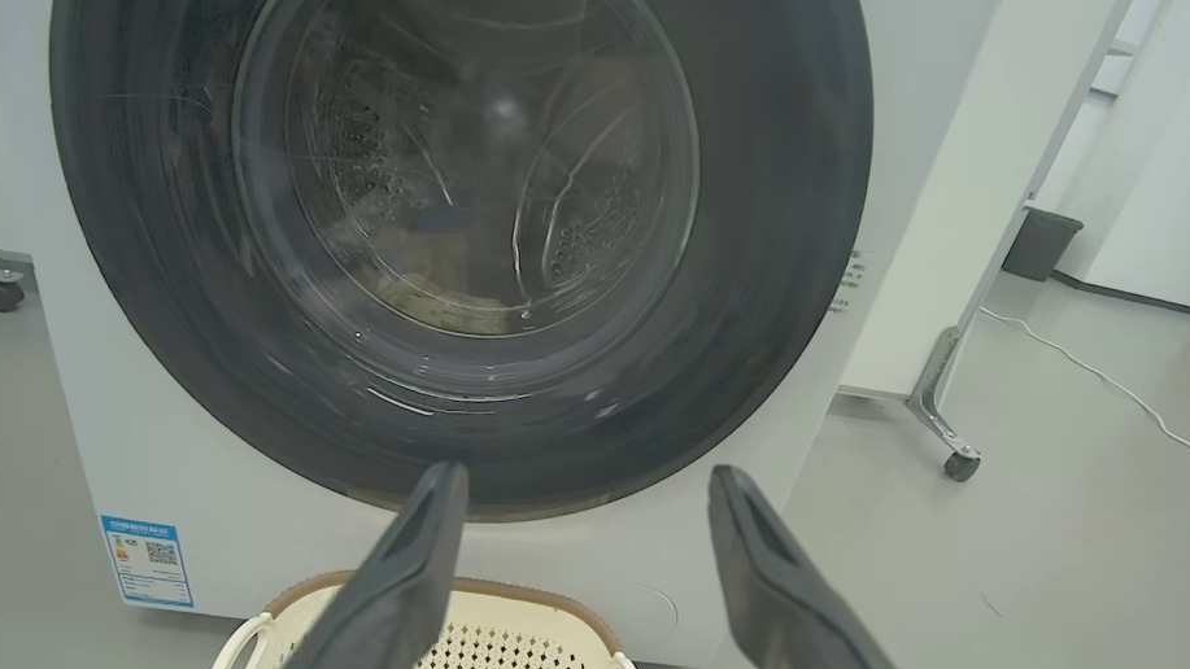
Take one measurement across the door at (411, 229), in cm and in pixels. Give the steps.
Physical size ≈ 46.4 cm
Endpoints: (82, 229), (855, 229)
Size in the image = 855 - 82 = 773 px
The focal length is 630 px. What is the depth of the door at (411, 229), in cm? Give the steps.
Distance from the camera = focal length * physical size / size in the image = 630 * 46.4 / 773 = 37.8 cm
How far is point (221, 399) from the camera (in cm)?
43.8
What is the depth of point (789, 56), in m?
0.34
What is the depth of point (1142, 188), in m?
2.79
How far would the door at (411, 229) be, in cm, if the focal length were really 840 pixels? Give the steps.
Distance from the camera = focal length * physical size / size in the image = 840 * 46.4 / 773 = 50.4 cm
